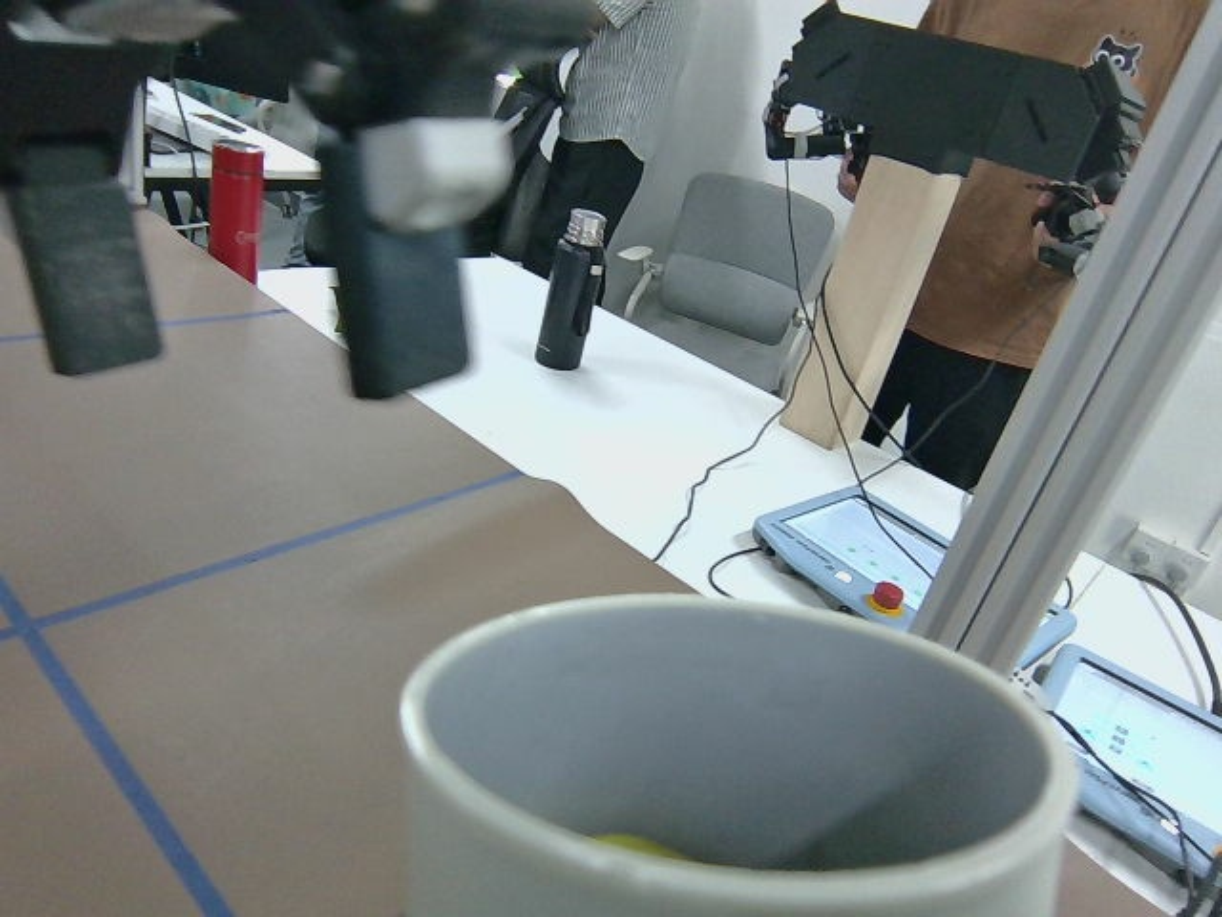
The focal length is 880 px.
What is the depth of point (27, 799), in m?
0.422
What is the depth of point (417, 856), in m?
0.111
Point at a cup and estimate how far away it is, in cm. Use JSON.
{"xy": [833, 765], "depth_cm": 15.4}
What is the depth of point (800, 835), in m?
0.157
